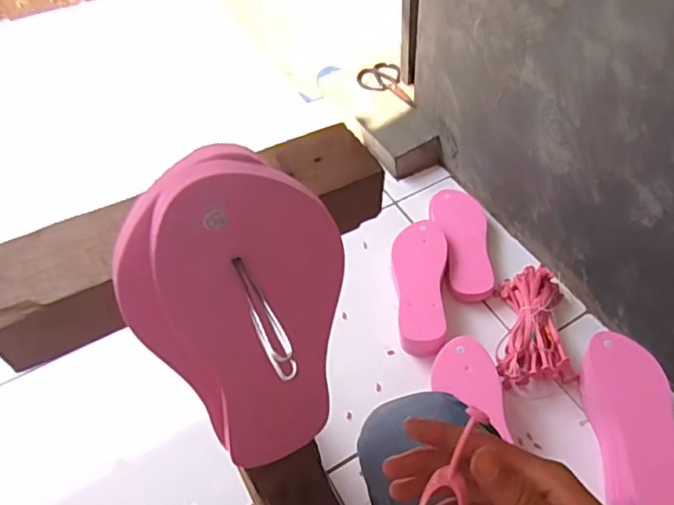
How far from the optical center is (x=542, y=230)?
902 millimetres

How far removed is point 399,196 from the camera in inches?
42.18

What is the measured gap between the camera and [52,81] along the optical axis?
79.91 inches

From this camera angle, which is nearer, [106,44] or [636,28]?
[636,28]

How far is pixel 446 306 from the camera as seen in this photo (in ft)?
2.916

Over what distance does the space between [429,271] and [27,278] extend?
0.687m

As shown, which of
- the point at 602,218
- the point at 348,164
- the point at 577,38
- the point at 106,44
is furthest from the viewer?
the point at 106,44

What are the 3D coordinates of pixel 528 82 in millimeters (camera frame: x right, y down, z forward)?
(289, -256, 792)

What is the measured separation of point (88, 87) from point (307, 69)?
2.766ft

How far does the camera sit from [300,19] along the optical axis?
5.398 feet

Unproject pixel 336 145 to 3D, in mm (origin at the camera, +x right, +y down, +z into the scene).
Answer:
(0, -65, 326)

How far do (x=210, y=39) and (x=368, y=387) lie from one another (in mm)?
1453

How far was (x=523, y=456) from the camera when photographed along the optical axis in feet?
0.938

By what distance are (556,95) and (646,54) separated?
0.160 m

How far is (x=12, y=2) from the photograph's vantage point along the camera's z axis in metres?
2.247

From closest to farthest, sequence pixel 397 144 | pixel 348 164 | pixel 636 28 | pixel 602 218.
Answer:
pixel 348 164 → pixel 636 28 → pixel 602 218 → pixel 397 144

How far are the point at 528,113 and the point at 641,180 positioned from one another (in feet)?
0.702

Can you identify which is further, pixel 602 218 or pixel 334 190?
pixel 602 218

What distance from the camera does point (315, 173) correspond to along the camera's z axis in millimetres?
310

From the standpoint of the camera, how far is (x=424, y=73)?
3.406 feet

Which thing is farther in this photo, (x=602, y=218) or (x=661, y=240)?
(x=602, y=218)

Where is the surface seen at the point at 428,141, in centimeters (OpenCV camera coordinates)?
(18.9, -22.8, 110.0)

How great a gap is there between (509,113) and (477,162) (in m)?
0.153
